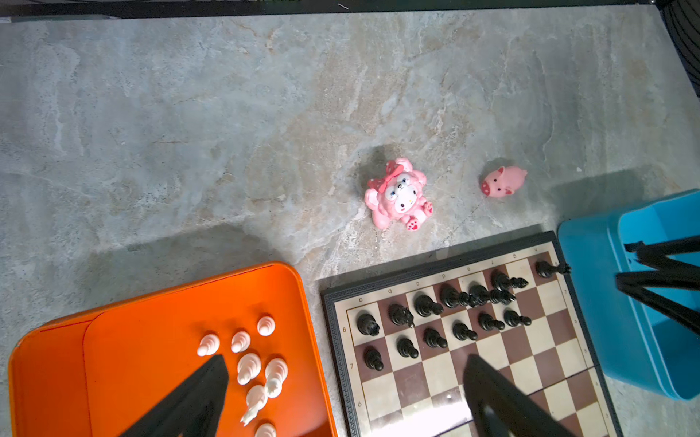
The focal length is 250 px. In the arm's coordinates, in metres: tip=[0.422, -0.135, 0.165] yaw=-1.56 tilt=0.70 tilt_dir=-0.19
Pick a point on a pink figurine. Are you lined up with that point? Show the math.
Pink figurine: at (395, 199)
Going straight down, the gripper lands at: (317, 314)
Offset right in the image ≈ 0.071 m
Offset up in the image ≈ 0.102 m
Image right, in the arm's axes = (cos(yaw), sin(yaw)) = (cos(-1.56), sin(-1.56)) = (0.011, -1.000)
Image up, in the arm's axes = (-sin(yaw), cos(yaw)) = (1.000, 0.011)
Move = offset right * image right + offset up * image up = 0.071 * (0.011, -1.000) + 0.102 * (1.000, 0.011) = (0.103, -0.070) m
Target = tip + move = (0.422, -0.135) + (0.103, -0.070) = (0.525, -0.205) m
Length of the move = sqrt(0.103^2 + (-0.070)^2) = 0.125 m
Lined up (within 0.02 m)? 0.125 >= 0.02, so no
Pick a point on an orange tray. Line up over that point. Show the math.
Orange tray: at (103, 361)
Going straight down, the gripper lands at: (317, 314)
Offset right in the image ≈ -0.176 m
Offset up in the image ≈ -0.029 m
Image right, in the arm's axes = (cos(yaw), sin(yaw)) = (cos(-1.56), sin(-1.56)) = (0.011, -1.000)
Image up, in the arm's axes = (-sin(yaw), cos(yaw)) = (1.000, 0.011)
Move = offset right * image right + offset up * image up = -0.176 * (0.011, -1.000) + (-0.029) * (1.000, 0.011) = (-0.031, 0.176) m
Target = tip + move = (0.422, -0.135) + (-0.031, 0.176) = (0.391, 0.041) m
Length of the move = sqrt((-0.031)^2 + 0.176^2) = 0.179 m
Lined up to begin with (within 0.02 m)? 0.179 >= 0.02, so no
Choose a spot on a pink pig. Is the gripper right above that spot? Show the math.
Pink pig: at (504, 181)
Going straight down, the gripper lands at: (317, 314)
Offset right in the image ≈ 0.210 m
Offset up in the image ≈ 0.134 m
Image right, in the arm's axes = (cos(yaw), sin(yaw)) = (cos(-1.56), sin(-1.56)) = (0.011, -1.000)
Image up, in the arm's axes = (-sin(yaw), cos(yaw)) = (1.000, 0.011)
Move = offset right * image right + offset up * image up = 0.210 * (0.011, -1.000) + 0.134 * (1.000, 0.011) = (0.136, -0.209) m
Target = tip + move = (0.422, -0.135) + (0.136, -0.209) = (0.558, -0.344) m
Length of the move = sqrt(0.136^2 + (-0.209)^2) = 0.249 m
Lined up (within 0.02 m)? 0.249 >= 0.02, so no
